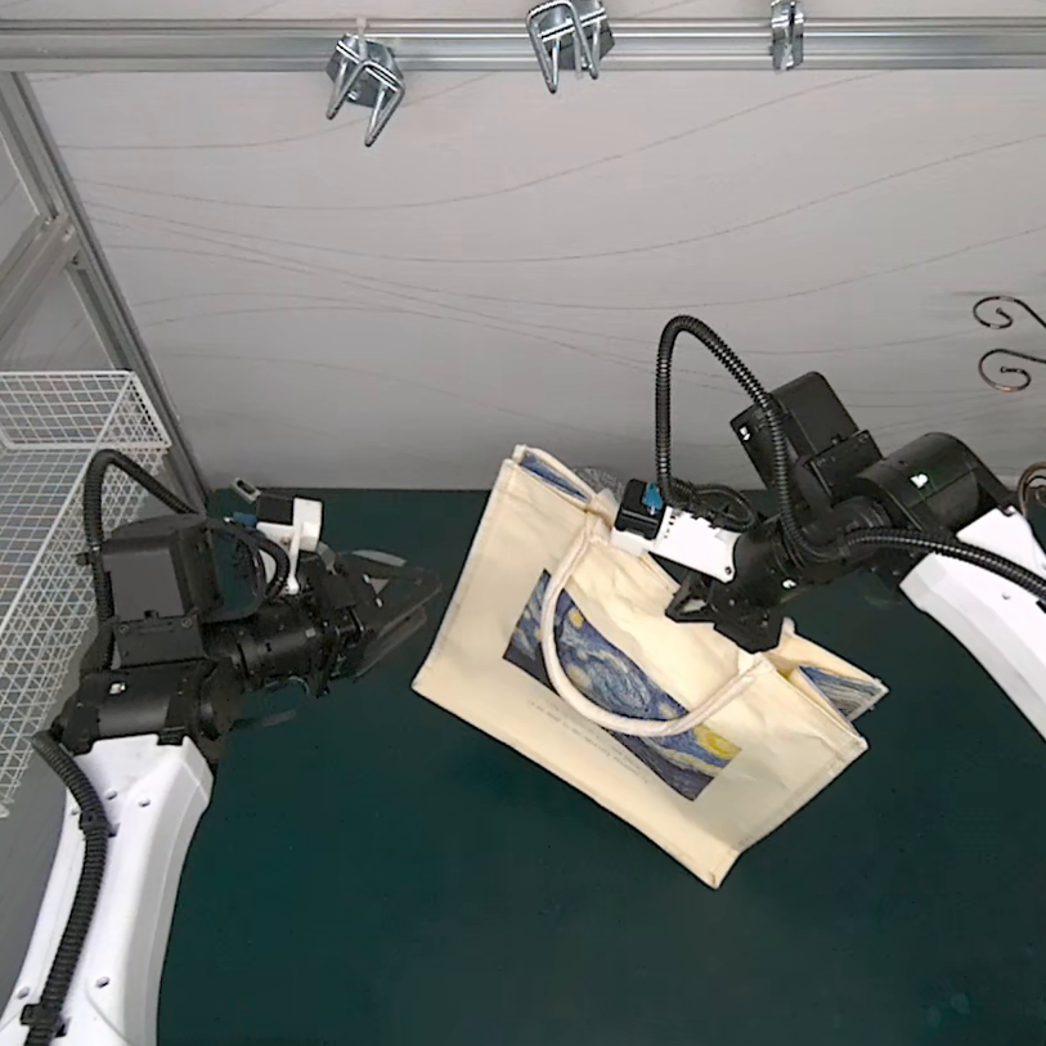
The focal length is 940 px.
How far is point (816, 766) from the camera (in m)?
0.733
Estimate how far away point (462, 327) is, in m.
1.057
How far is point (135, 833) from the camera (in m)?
0.477
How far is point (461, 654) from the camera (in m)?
0.922
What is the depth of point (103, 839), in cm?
46.9
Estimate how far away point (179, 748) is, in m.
0.514
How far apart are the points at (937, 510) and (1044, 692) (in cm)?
11.2
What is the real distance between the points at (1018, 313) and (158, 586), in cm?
83.7
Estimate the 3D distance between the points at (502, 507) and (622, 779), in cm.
30.1
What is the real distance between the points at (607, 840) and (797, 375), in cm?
50.5
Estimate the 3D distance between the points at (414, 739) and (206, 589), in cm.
37.6
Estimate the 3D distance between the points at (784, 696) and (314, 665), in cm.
34.3
